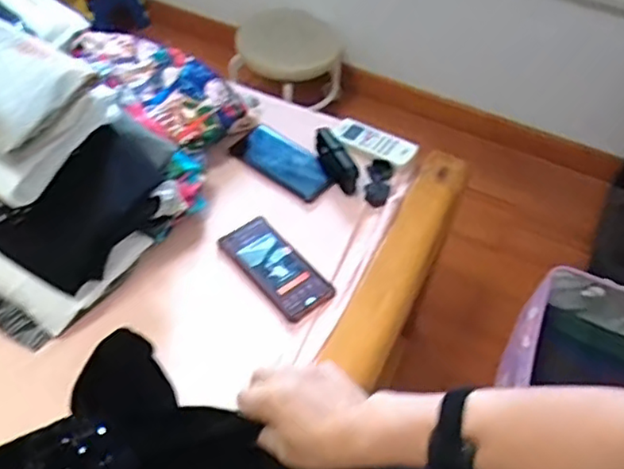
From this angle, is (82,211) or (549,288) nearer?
(82,211)

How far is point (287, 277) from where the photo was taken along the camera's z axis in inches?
32.53

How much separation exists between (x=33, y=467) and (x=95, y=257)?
251 mm

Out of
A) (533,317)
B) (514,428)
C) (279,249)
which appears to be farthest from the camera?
(533,317)

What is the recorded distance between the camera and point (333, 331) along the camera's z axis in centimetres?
78.6

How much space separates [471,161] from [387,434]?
140.6 centimetres

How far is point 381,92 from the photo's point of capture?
1.885 m

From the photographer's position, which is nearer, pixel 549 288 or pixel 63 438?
pixel 63 438

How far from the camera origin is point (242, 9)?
1827mm

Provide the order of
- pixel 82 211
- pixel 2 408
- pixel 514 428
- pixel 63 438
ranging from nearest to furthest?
1. pixel 514 428
2. pixel 63 438
3. pixel 2 408
4. pixel 82 211

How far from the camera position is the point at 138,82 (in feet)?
3.178

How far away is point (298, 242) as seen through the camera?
0.884 metres

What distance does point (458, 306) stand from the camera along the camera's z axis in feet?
4.524

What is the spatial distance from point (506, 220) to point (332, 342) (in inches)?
38.14

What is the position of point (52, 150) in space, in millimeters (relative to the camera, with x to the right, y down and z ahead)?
(-282, -91, 690)

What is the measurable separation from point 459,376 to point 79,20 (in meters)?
1.016

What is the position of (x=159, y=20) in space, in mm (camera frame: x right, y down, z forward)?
(-474, -667, 1985)

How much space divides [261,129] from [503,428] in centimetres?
68.4

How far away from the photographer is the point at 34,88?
666mm

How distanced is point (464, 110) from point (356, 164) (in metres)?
0.957

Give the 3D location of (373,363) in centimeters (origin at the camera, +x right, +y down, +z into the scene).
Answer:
(7.6, 15.9, 78.2)

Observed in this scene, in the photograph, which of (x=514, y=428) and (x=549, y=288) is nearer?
(x=514, y=428)

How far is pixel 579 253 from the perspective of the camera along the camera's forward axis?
1.592 metres
